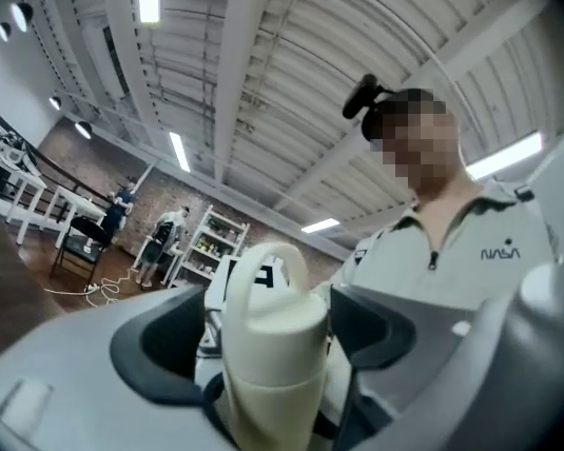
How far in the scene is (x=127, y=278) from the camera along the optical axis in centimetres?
193.8

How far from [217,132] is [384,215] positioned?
3.276 metres

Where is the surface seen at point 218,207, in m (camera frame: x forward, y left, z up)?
(3.957, 1.665, 0.476)

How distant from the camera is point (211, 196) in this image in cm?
390.8

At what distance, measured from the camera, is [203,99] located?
1.793 metres

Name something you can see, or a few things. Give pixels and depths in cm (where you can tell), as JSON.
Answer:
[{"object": "ribbed metal ceiling", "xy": [245, 73], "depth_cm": 128.6}, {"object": "brick back wall", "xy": [86, 170]}]

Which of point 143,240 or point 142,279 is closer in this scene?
point 142,279

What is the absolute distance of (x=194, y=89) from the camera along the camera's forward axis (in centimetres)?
162.4

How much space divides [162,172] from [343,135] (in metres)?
4.280

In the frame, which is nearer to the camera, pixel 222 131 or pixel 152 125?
pixel 222 131

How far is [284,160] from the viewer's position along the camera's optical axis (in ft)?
8.663

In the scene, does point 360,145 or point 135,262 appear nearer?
point 360,145

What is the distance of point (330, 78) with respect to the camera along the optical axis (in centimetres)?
118.2

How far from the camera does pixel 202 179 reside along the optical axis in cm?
371.7

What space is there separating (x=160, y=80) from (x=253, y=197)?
11.067 feet

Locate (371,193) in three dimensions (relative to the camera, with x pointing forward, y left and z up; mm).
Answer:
(2625, -1600, 545)

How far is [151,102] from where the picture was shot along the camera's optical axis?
6.297 ft

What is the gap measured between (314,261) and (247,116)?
4214 millimetres
